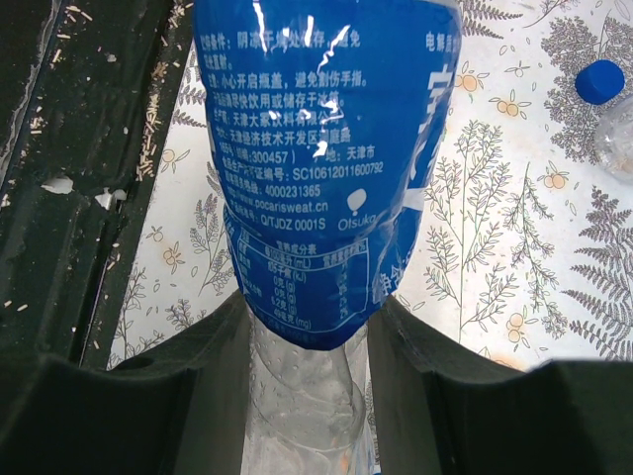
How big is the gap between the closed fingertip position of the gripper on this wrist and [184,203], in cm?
12.9

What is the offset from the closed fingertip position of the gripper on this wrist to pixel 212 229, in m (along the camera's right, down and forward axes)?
(-0.063, -0.027, 0.091)

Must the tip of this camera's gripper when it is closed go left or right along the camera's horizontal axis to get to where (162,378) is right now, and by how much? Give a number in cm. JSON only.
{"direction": "left", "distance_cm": 2.2}

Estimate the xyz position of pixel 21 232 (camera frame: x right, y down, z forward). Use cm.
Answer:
(-17.6, -0.6, 22.9)

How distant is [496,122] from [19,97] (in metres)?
0.315

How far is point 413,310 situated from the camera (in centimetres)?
24.6

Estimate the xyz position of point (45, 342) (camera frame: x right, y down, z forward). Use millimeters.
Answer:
(-156, 58, 221)

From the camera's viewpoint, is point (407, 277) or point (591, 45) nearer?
point (407, 277)

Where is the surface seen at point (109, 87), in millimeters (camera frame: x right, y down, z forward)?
(-136, -101, 252)

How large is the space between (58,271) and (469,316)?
254 mm

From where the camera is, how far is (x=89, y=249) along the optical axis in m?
0.234

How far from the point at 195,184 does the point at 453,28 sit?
19.9cm

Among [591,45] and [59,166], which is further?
[591,45]

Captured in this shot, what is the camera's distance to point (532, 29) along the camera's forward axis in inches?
11.61

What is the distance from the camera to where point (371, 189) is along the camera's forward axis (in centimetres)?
7.0

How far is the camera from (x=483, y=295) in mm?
253

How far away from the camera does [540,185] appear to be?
0.893 feet

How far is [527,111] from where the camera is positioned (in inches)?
11.09

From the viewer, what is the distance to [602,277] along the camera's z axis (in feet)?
0.871

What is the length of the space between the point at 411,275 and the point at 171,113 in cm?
19.5

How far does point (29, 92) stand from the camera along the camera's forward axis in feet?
0.788

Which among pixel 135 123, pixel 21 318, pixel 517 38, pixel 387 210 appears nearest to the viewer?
pixel 387 210

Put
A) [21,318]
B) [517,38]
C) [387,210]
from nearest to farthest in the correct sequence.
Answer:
1. [387,210]
2. [21,318]
3. [517,38]

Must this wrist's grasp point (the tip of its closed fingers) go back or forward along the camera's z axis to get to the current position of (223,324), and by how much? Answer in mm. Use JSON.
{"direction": "back", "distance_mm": 48}

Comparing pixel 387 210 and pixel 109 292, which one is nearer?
pixel 387 210

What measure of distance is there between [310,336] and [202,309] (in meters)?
0.167

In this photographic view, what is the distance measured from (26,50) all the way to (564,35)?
1.253ft
